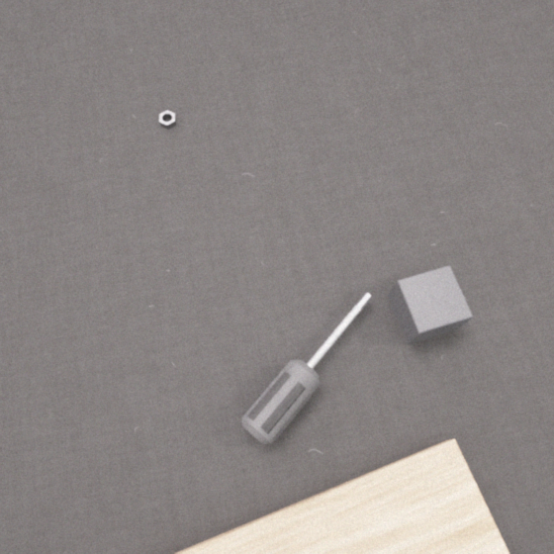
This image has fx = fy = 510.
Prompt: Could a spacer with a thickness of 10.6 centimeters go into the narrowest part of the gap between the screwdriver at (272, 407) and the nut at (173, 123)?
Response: yes

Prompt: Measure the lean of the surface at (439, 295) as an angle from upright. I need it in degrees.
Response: 90°

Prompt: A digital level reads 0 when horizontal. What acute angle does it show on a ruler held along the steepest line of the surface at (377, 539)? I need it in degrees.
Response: 0°

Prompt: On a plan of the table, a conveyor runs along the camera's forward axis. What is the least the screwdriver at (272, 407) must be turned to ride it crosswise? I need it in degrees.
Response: 50°

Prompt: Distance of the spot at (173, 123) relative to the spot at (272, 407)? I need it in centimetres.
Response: 18.9 centimeters

